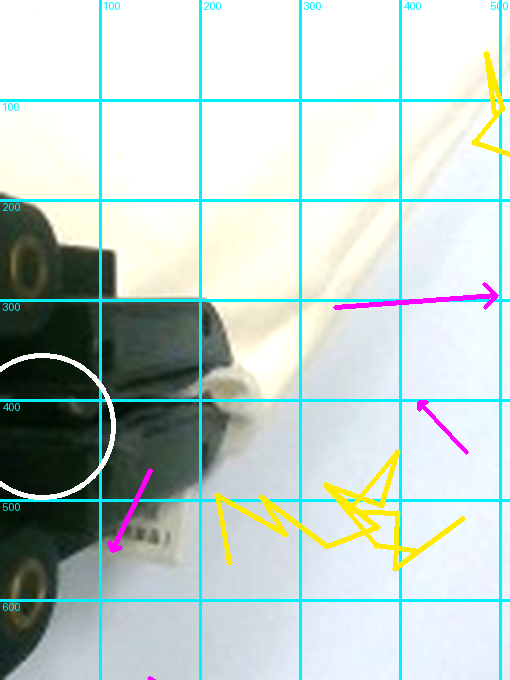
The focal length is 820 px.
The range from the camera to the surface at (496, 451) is 171 mm.
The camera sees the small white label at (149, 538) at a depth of 104 mm.
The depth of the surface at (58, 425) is 82 mm.
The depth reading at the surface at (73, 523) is 75 mm.
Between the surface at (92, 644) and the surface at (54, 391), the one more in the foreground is the surface at (54, 391).
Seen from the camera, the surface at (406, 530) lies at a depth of 158 mm.
